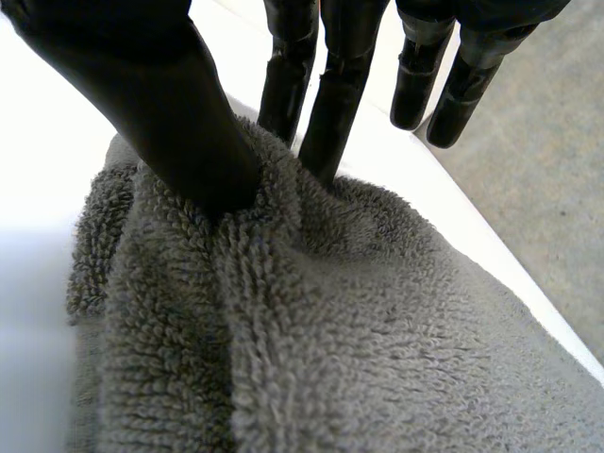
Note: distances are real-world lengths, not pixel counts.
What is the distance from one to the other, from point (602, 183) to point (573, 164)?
5.4 cm

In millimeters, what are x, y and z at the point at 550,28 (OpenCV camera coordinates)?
(472, -365, 690)

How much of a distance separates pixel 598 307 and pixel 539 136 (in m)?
0.303

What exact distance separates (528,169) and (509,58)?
251 millimetres

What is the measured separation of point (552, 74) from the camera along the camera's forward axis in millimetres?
665

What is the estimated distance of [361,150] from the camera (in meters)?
0.459

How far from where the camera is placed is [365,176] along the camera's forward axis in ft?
1.305

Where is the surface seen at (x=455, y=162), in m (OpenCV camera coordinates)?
(0.328, -0.127, 0.776)

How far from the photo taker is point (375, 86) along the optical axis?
73.4cm

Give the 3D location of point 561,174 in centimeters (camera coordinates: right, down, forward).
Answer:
(43.7, -8.2, 61.3)

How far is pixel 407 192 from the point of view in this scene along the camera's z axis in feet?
1.488

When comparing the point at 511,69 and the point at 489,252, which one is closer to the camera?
the point at 489,252

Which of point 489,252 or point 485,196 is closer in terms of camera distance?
point 489,252

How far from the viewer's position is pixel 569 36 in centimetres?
66.0

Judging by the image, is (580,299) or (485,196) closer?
(580,299)

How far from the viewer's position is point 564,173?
60.9 centimetres

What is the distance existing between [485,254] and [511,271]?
0.270 ft

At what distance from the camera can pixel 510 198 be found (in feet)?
2.190

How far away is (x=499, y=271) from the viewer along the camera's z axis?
49.7 centimetres

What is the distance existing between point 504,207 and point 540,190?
0.206ft

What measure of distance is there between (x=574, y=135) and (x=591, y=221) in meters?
0.151
